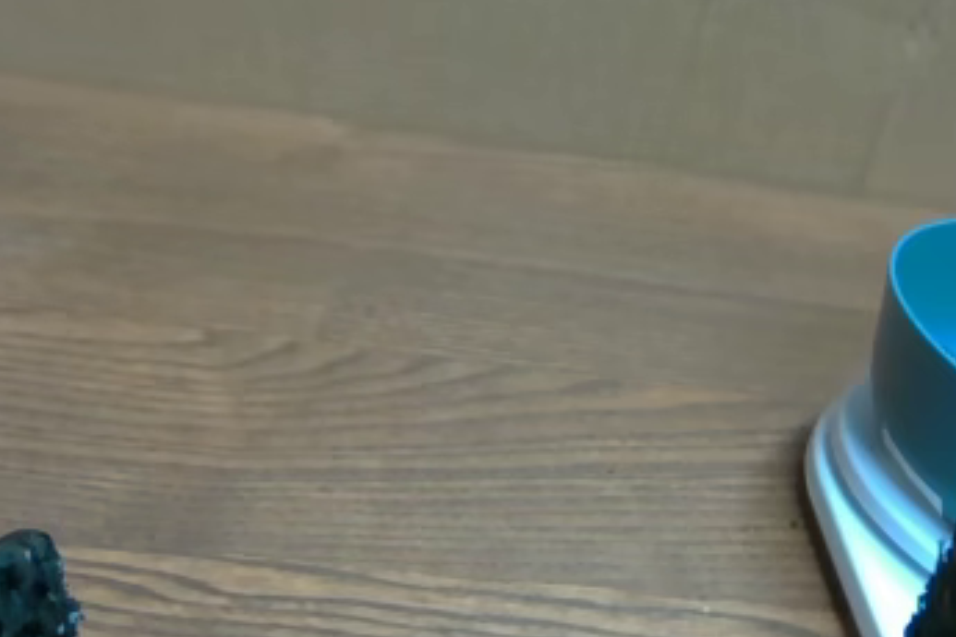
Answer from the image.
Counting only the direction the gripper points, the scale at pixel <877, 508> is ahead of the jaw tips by 18 centimetres.
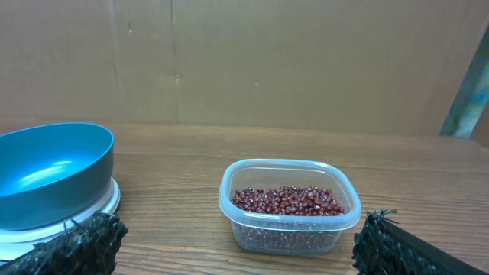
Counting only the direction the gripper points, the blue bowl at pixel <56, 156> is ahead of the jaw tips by 25 centimetres.
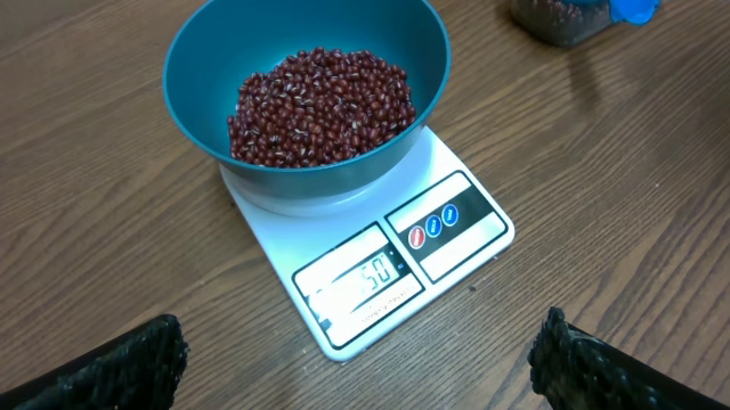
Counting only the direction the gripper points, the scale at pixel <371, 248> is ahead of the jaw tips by 14 centimetres.
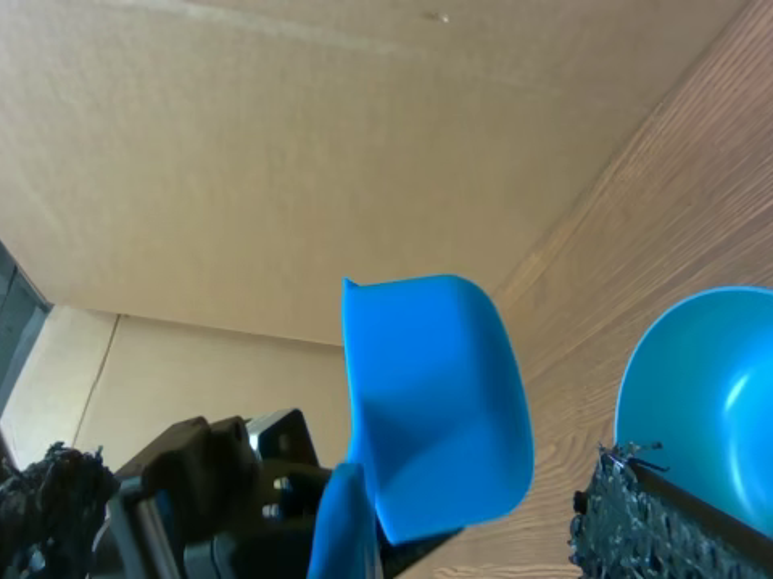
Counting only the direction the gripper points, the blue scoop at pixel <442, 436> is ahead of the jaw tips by 4 centimetres.
